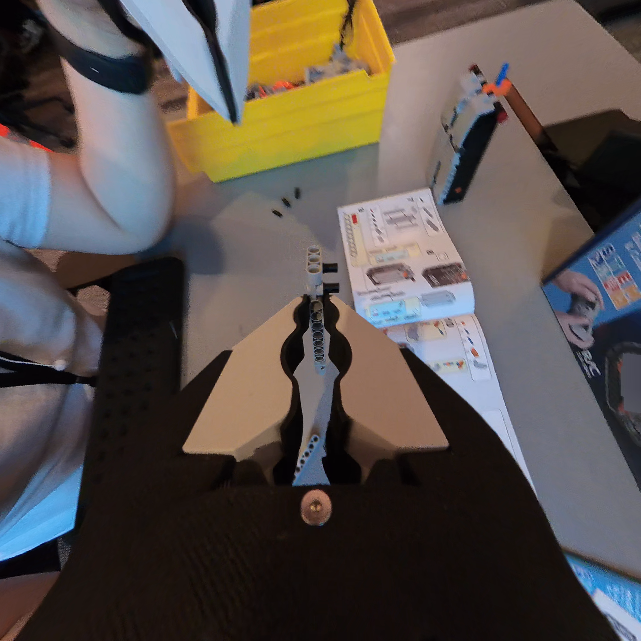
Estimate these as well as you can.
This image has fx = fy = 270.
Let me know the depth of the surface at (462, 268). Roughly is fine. approximately 29 cm
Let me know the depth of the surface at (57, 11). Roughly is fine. approximately 17 cm
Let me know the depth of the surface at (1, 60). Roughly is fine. approximately 155 cm
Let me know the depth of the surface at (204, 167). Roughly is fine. approximately 39 cm
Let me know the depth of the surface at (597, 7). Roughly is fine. approximately 144 cm
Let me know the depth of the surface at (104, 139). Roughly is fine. approximately 26 cm
